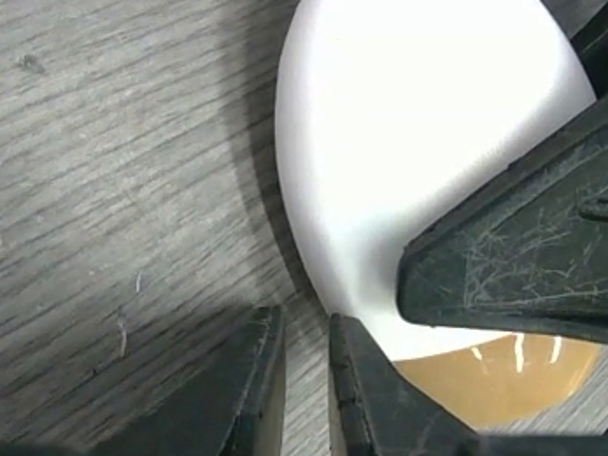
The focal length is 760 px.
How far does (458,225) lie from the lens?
12.9 centimetres

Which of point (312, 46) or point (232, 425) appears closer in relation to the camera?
point (232, 425)

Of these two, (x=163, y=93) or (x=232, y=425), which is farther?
(x=163, y=93)

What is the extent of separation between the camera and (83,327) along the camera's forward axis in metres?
0.13

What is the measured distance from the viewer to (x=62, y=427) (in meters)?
0.13

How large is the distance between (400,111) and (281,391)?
0.06 meters

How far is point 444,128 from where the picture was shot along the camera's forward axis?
0.14 m

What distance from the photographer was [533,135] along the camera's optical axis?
5.47 inches

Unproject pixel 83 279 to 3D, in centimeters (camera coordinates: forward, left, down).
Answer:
(12.8, 3.7, 0.9)

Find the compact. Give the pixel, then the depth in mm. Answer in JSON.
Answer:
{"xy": [396, 116], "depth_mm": 133}

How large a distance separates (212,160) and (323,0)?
0.04 meters

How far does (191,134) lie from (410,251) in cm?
4.5

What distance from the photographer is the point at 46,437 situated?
0.414ft

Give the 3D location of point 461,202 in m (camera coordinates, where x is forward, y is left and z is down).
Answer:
(0.134, -0.028, -0.004)

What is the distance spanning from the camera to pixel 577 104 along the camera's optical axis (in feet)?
0.47

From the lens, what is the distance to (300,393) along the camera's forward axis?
0.16m

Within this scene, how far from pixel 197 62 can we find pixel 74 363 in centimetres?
5.7
